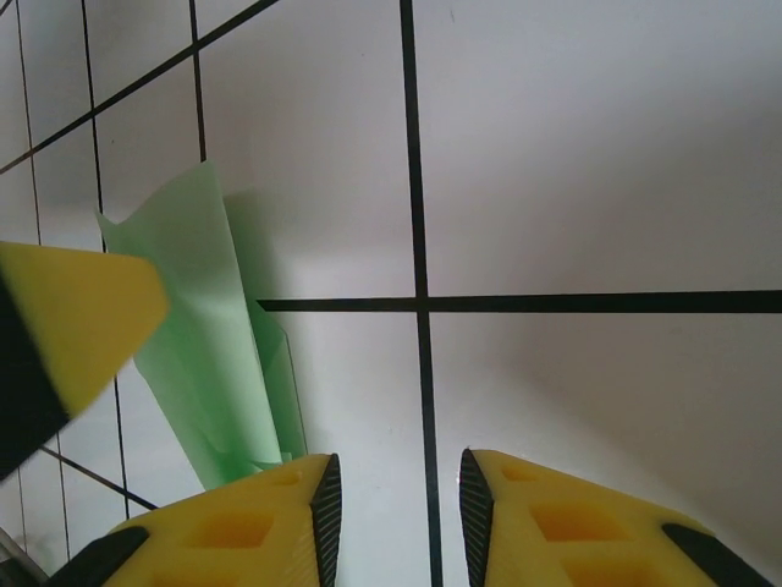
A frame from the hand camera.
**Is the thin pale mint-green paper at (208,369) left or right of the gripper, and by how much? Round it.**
0.07 m left

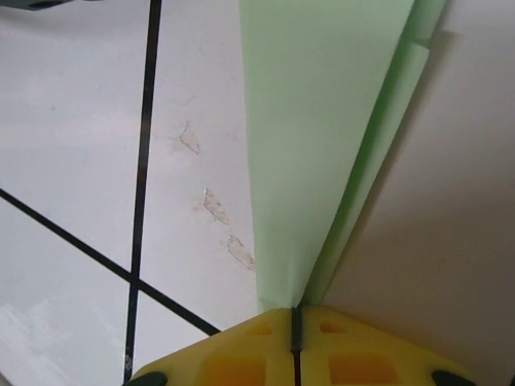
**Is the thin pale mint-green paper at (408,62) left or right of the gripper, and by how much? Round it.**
0.02 m right

